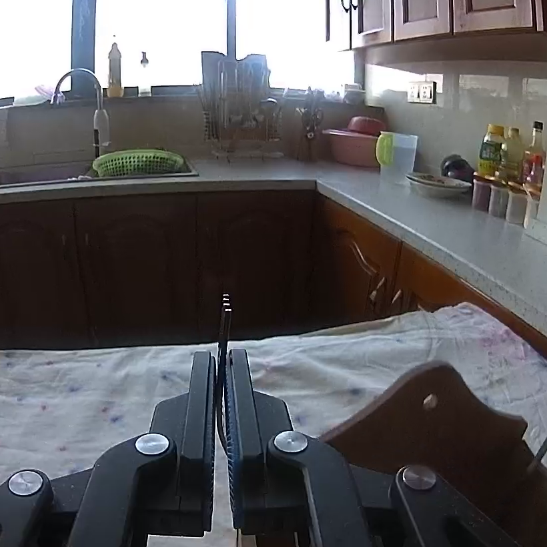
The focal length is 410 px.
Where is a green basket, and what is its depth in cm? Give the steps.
Location: (121, 163)
Edge pixels: (92, 165), (184, 160)
Span in the image = sqrt((184 - 92)^2 + (165 - 160)^2) = 92 px
Actual span: about 29.8 cm
Distance from the camera = focal length * actual span / span in the image = 410 * 29.8 / 92 = 132.8 cm
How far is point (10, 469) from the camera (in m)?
0.28
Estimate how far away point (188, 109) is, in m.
1.59
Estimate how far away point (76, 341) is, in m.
1.27
